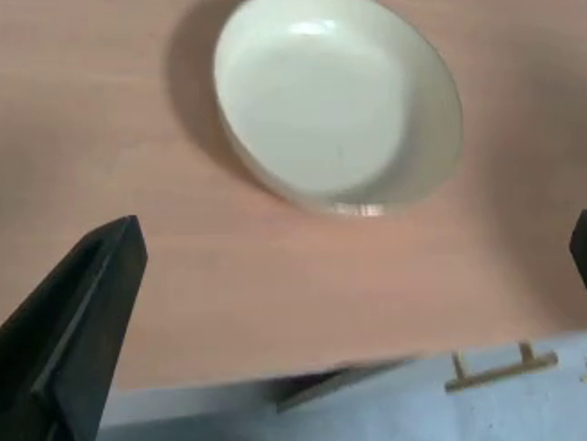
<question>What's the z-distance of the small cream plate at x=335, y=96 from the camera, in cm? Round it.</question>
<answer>34 cm</answer>
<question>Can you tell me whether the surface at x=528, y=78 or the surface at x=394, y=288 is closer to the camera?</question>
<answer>The surface at x=394, y=288</answer>
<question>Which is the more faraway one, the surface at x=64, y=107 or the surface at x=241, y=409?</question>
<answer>The surface at x=241, y=409</answer>
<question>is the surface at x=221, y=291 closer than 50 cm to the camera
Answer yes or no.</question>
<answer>Yes</answer>
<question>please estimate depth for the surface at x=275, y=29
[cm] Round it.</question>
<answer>34 cm</answer>
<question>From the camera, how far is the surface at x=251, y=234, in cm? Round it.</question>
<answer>30 cm</answer>
